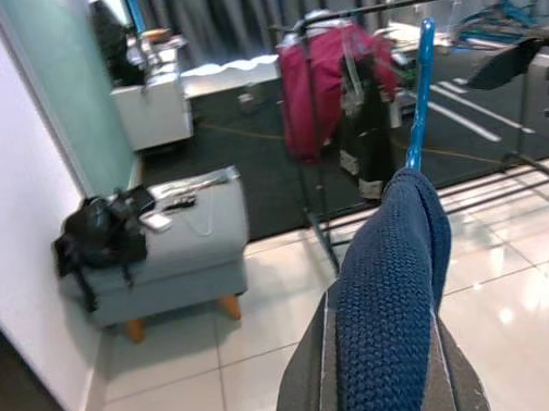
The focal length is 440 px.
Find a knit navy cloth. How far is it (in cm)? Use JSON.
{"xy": [398, 257], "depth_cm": 9.1}
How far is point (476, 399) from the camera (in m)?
0.07
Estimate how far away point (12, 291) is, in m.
0.95
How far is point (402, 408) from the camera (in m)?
0.07
